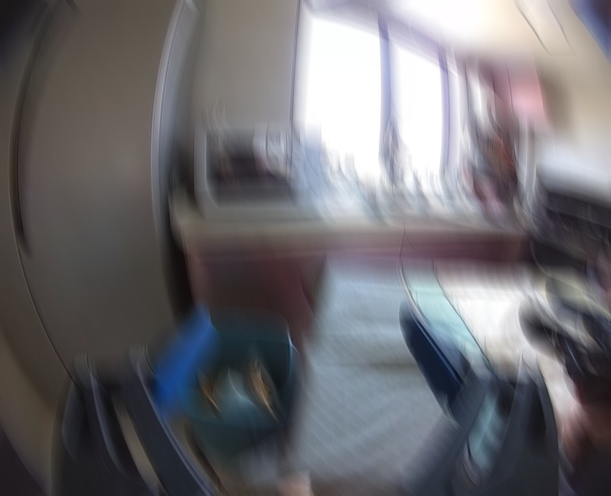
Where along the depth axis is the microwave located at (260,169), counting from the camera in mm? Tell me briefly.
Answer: 757 mm from the camera.
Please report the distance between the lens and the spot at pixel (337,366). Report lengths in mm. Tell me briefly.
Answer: It's 251 mm away.
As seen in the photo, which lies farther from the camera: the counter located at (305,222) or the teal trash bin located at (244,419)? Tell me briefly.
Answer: The counter is the farther one.
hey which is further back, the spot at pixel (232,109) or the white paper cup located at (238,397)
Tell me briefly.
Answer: Farther: the spot at pixel (232,109)
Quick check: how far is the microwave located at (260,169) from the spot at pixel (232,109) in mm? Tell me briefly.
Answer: About 510 mm.
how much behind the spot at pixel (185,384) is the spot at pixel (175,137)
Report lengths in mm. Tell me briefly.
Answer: About 496 mm.
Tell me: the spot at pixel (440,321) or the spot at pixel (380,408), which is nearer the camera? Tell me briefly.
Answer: Closer: the spot at pixel (380,408)
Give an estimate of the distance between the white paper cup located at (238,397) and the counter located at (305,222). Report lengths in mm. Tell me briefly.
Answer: approx 479 mm
